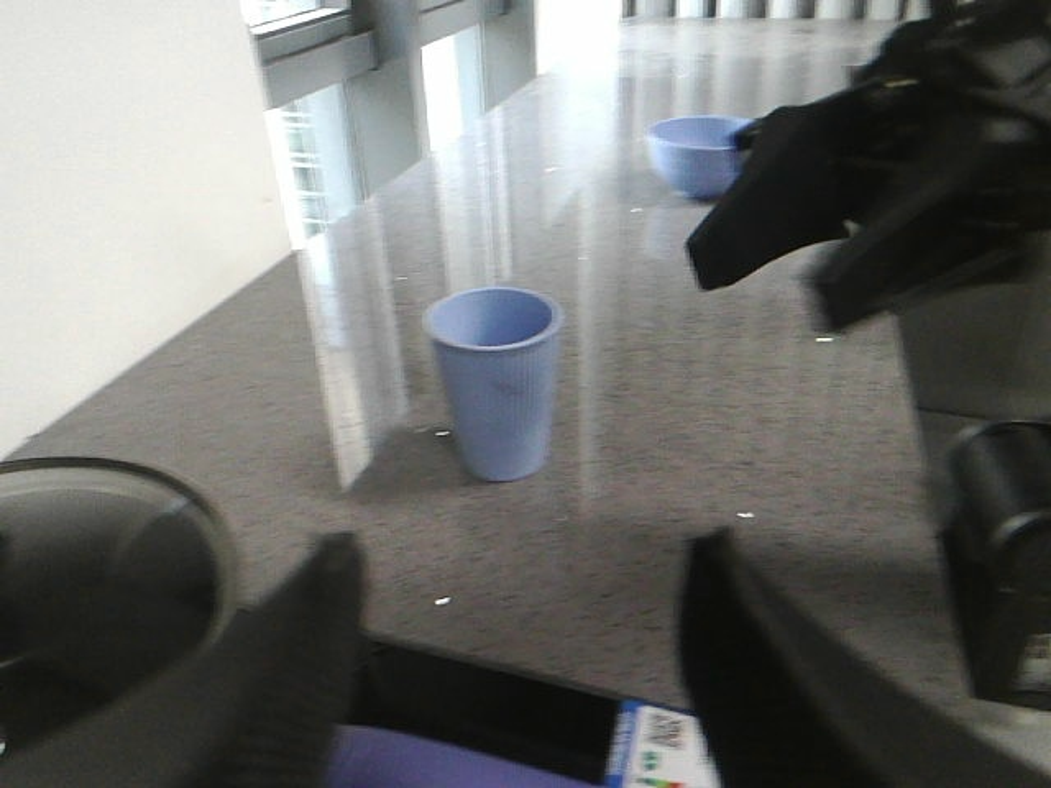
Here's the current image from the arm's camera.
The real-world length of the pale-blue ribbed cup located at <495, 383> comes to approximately 127mm.
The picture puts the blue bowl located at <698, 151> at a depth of 916mm.
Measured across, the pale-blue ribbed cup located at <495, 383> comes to 71mm.
